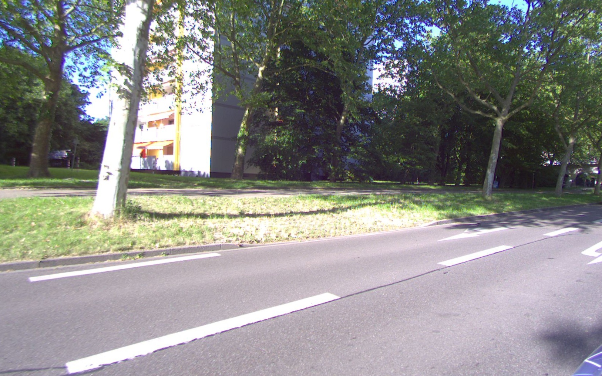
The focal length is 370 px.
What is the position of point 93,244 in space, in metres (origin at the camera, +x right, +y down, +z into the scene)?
(-3.70, 0.97, 6.58)

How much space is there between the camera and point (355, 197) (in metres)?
15.2

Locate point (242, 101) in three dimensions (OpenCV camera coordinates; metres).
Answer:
(-3.18, -4.56, 19.94)

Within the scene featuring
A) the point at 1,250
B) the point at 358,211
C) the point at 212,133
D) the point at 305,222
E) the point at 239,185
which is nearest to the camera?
the point at 1,250

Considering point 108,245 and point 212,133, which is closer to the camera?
point 108,245

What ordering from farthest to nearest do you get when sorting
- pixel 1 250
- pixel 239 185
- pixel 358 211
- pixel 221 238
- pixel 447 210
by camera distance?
pixel 239 185 > pixel 447 210 > pixel 358 211 > pixel 221 238 > pixel 1 250

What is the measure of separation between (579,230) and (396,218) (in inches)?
215

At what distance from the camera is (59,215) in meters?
7.75

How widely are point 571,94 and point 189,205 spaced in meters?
32.0

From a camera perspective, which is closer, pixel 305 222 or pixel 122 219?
pixel 122 219

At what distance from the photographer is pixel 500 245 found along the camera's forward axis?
853 centimetres

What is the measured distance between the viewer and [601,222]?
1384 cm

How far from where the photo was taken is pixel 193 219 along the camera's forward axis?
8893 millimetres

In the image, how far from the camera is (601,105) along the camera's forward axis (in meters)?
26.2

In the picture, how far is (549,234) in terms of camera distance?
10.3m

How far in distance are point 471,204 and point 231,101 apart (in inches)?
878

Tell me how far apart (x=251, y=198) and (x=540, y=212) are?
45.6 ft

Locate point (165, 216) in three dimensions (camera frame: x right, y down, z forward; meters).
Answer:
(-3.25, 0.65, 8.86)

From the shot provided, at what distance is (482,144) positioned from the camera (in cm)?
3589

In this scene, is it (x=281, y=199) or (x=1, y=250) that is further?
(x=281, y=199)

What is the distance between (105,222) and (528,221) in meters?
13.6

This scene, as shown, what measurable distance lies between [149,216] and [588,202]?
29.0 meters

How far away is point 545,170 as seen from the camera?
1888 inches
